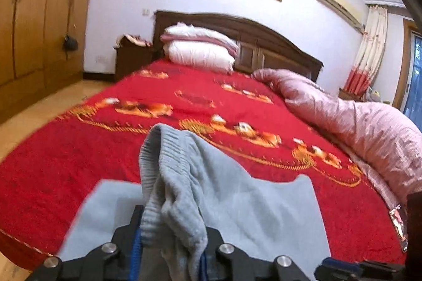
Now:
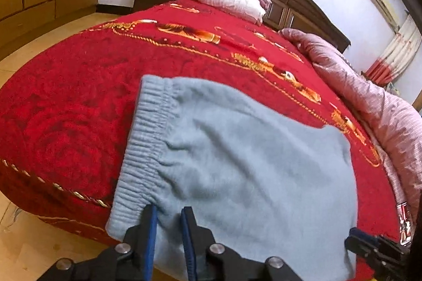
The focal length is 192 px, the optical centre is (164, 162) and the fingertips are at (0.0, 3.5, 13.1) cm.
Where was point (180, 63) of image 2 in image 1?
[123, 147]
